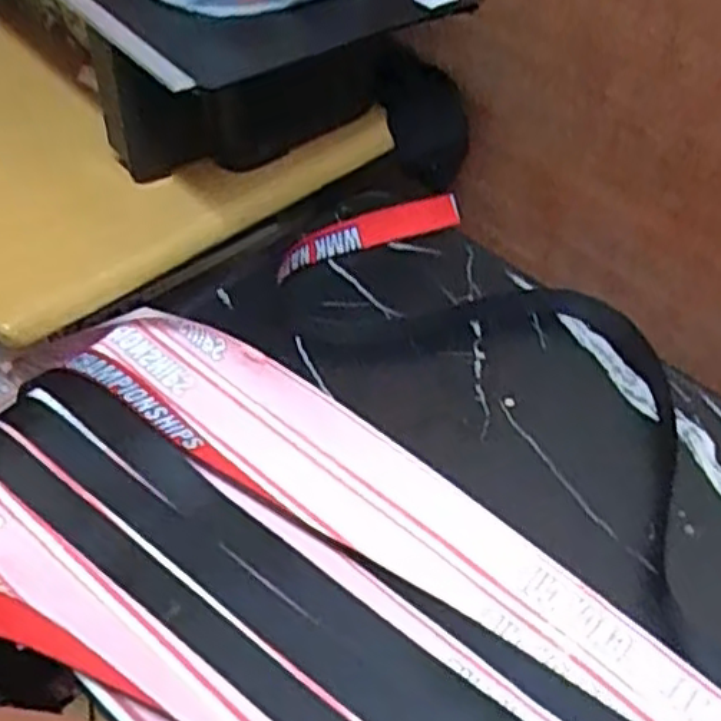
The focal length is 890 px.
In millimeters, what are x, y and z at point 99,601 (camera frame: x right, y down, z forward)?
(-138, 127, 479)

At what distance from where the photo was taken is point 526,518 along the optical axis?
20.34 inches

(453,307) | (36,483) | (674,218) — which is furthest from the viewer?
(674,218)

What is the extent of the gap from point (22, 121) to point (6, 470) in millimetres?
302

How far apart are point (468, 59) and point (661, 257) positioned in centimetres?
22.8

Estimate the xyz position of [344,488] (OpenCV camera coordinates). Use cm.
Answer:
(-0.9, 7.6, 53.5)

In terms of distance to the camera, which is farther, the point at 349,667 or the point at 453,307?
the point at 453,307

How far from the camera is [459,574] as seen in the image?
49.5 centimetres

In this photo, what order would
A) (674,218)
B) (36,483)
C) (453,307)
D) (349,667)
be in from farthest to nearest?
(674,218)
(453,307)
(36,483)
(349,667)

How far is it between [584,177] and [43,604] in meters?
0.52

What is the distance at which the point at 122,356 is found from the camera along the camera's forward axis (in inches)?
23.11

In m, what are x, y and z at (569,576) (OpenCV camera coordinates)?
(0.116, 0.120, 0.492)

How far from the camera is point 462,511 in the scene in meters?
0.52

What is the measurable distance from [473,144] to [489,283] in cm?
22.0

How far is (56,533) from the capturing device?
499mm

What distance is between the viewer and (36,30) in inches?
32.76

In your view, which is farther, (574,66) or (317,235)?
(574,66)

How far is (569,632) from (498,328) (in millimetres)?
224

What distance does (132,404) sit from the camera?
547 millimetres

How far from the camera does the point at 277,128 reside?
0.70 meters

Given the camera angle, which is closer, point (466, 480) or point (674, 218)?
point (466, 480)

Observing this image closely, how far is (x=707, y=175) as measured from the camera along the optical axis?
650 millimetres

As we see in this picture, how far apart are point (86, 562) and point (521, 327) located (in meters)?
0.32
